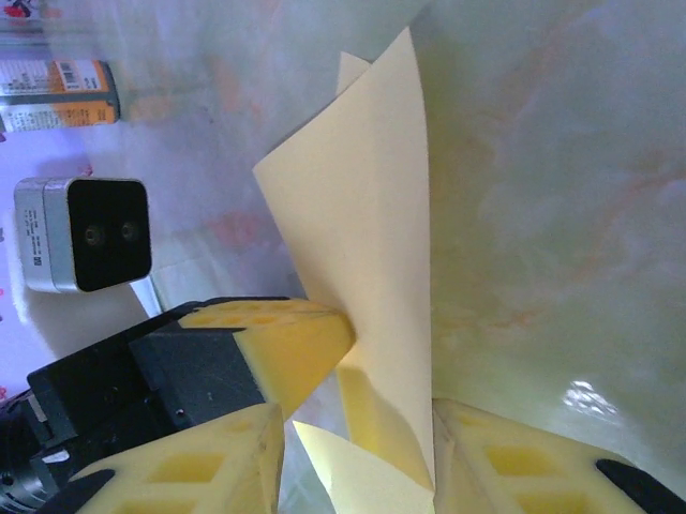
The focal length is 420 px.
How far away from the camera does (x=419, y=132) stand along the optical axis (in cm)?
10.7

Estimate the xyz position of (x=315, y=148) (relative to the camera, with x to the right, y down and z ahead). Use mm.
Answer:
(-10, -38, 144)

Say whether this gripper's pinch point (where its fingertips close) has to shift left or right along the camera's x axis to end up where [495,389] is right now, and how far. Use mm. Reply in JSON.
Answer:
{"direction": "right", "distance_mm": 38}

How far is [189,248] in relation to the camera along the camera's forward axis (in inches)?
12.28

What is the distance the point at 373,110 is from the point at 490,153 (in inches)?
1.55

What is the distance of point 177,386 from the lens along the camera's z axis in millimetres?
146

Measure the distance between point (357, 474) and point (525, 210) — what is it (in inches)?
5.83

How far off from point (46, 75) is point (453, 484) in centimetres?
40.5

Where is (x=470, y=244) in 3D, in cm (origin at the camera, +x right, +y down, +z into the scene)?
(3.1, -0.3, 10.4)

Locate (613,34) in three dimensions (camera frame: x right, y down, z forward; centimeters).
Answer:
(4.4, -3.7, 6.8)

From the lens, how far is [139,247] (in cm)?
17.8

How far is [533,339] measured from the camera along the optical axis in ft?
0.321

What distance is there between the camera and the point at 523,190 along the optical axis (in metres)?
0.089

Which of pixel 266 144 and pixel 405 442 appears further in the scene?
pixel 266 144

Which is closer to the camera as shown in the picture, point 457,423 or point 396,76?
point 457,423

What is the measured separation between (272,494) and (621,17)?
0.107 metres

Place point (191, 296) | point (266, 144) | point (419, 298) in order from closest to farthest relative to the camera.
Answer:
point (419, 298)
point (266, 144)
point (191, 296)

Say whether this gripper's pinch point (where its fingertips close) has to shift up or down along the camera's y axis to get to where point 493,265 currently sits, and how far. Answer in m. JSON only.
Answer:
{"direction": "up", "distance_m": 0.035}

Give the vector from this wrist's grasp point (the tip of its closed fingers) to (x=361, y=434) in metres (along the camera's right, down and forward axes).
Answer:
(0.005, 0.038, 0.082)

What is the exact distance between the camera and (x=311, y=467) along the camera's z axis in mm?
240

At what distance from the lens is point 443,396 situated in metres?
0.129

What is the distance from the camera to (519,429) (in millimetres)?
74

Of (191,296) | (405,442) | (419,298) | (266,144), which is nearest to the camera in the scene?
(419,298)

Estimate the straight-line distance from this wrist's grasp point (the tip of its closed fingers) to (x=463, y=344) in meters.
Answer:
0.041

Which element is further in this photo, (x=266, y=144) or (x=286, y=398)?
(x=266, y=144)

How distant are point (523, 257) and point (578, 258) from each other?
0.012 meters

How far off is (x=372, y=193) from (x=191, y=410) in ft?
0.323
